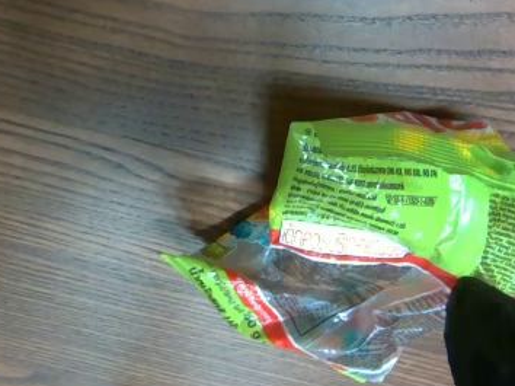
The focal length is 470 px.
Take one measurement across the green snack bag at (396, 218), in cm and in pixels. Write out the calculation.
Real size ≈ 12.6 cm
Opposite edges: (275, 345), (486, 126)
Size in pixels = √((486 − 275)² + (345 − 126)²) = 304 px
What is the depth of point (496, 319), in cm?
7.7
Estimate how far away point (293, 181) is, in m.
0.17
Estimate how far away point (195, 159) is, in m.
0.22
